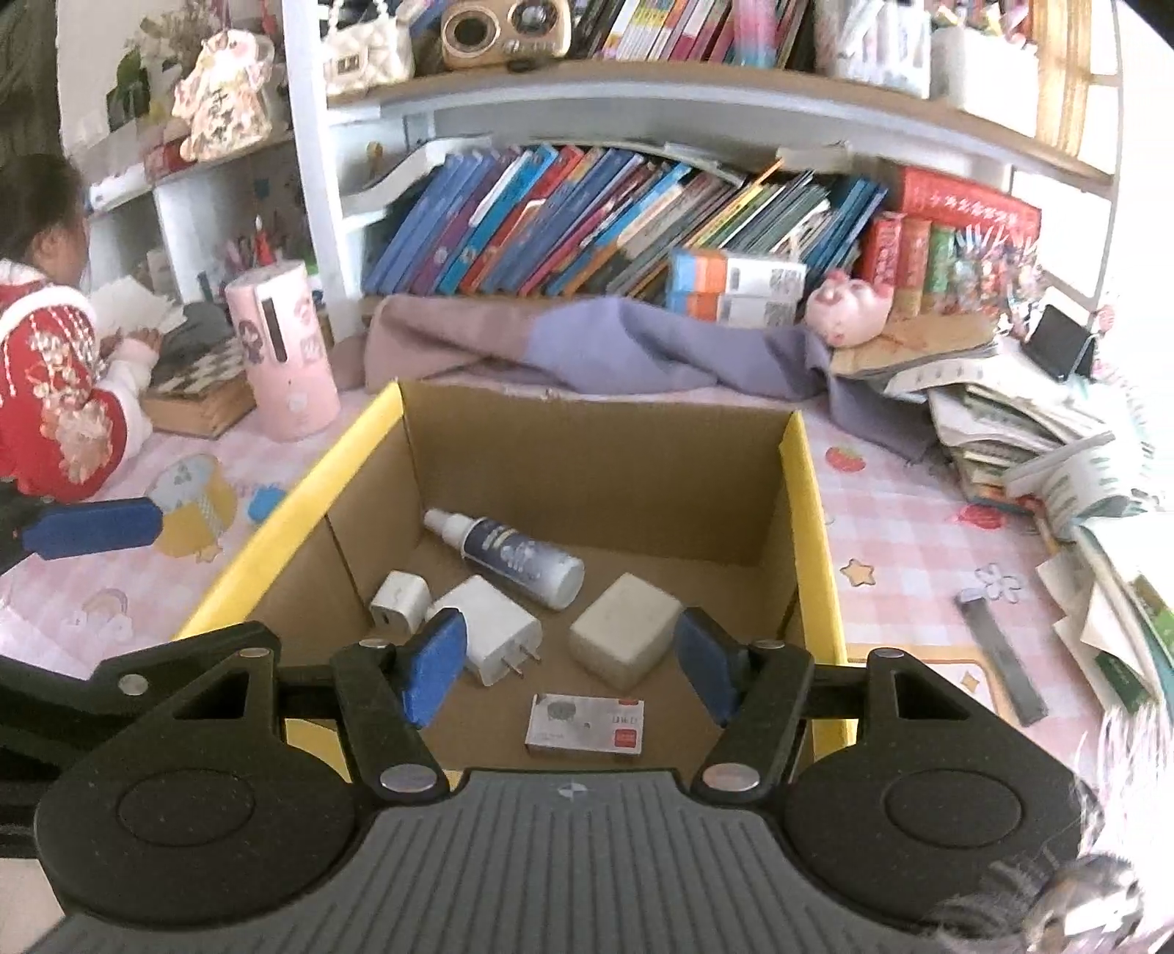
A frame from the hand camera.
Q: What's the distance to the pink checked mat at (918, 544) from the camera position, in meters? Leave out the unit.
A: 0.350
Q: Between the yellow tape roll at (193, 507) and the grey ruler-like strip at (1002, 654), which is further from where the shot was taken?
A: yellow tape roll
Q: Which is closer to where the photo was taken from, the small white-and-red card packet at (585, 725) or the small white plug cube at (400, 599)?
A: small white-and-red card packet
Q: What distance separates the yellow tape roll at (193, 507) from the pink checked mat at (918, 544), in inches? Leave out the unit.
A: 21.9
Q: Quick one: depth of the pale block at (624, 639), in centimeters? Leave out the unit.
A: 27.3
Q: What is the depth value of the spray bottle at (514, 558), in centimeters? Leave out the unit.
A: 31.8
